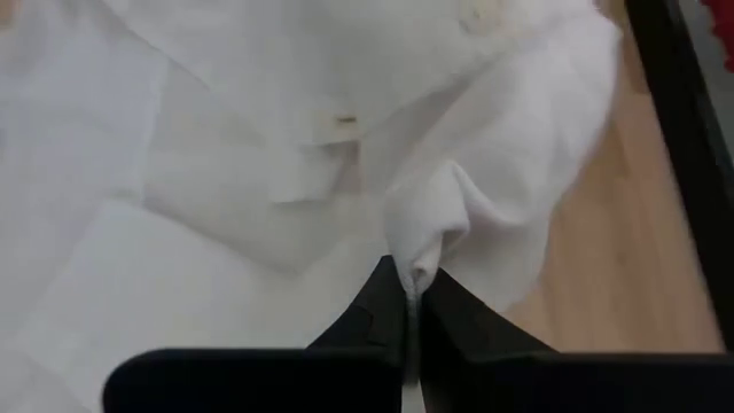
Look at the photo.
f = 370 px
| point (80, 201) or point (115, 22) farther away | point (115, 22) |
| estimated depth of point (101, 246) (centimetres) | 26.4 |
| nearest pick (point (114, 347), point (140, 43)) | point (114, 347) |
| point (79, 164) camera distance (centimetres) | 27.8 |
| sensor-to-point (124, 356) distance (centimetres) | 24.6 |
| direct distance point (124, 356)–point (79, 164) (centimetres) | 14.7 |
